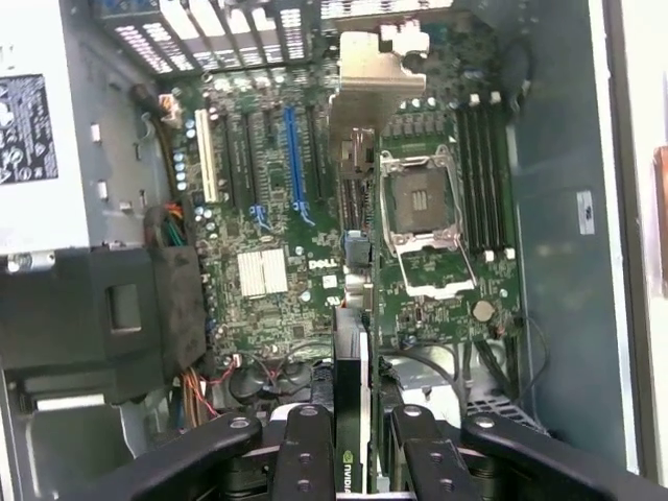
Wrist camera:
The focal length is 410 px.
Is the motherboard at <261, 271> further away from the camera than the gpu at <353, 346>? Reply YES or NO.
YES.
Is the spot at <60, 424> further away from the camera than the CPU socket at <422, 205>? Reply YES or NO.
NO.
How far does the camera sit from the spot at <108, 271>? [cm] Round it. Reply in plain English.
From the viewpoint of this photo, the spot at <108, 271> is 26 cm away.
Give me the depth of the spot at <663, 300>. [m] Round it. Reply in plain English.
The spot at <663, 300> appears at a camera distance of 0.43 m.
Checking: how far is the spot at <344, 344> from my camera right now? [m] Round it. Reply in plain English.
Along the camera's viewing axis, the spot at <344, 344> is 0.14 m out.
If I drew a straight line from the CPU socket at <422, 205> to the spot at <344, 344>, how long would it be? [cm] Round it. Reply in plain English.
Between the CPU socket at <422, 205> and the spot at <344, 344>, the distance is 28 cm.
